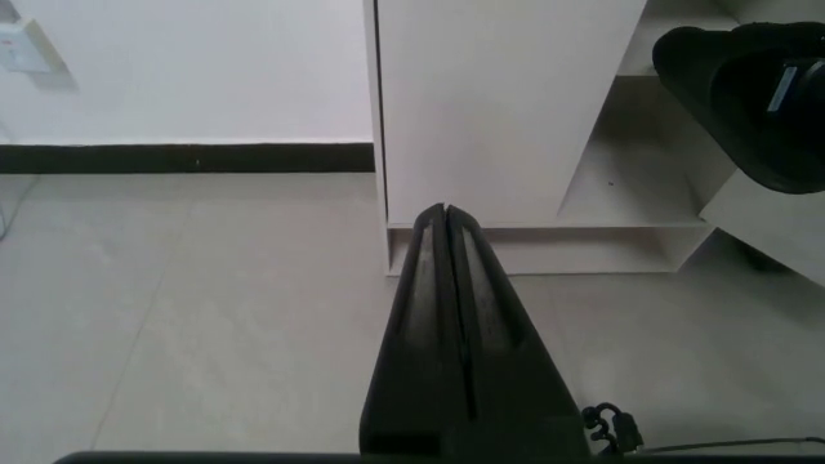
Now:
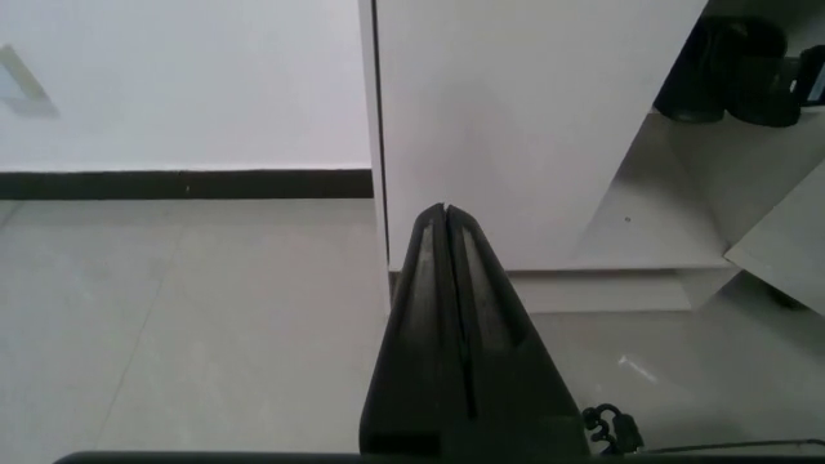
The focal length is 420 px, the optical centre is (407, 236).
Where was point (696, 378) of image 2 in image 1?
[675, 332]
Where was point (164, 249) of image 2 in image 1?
[175, 218]
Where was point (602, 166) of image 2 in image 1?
[580, 121]
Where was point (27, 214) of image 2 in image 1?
[45, 187]
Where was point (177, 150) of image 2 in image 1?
[188, 124]
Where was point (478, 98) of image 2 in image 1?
[468, 53]
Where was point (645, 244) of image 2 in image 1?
[625, 204]
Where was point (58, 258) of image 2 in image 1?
[75, 226]
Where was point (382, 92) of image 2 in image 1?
[383, 47]
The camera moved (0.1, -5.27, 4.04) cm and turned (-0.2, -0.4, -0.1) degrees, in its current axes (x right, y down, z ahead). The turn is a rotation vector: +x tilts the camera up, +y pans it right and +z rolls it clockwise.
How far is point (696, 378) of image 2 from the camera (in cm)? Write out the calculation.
Match in image 1: (675, 332)
Lens distortion: small
Corrected for the turn = (675, 332) rotated by (0.2, 0.4, 0.1) degrees = (679, 331)
Disparity in y = 331 − 378 = -47 px
Pixels from centre = 331 − 236 = 95 px
Depth = (focal length × move down − pixels from centre × move ahead) ÷ disparity = (420 × (-5.27) − 95 × 4.04) ÷ (-47) = (-2213.4 − 383.8) ÷ (-47) = -2597.2 ÷ (-47) = 55.3 cm
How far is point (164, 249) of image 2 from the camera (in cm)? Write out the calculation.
Match in image 1: (175, 218)
Lens distortion: small
Corrected for the turn = (175, 218) rotated by (0.2, 0.4, 0.1) degrees = (179, 216)
Disparity in y = 216 − 249 = -33 px
Pixels from centre = 216 − 236 = -20 px
Depth = (focal length × move down − pixels from centre × move ahead) ÷ disparity = (420 × (-5.27) − (-20) × 4.04) ÷ (-33) = (-2213.4 − (-80.8)) ÷ (-33) = -2132.6 ÷ (-33) = 64.6 cm
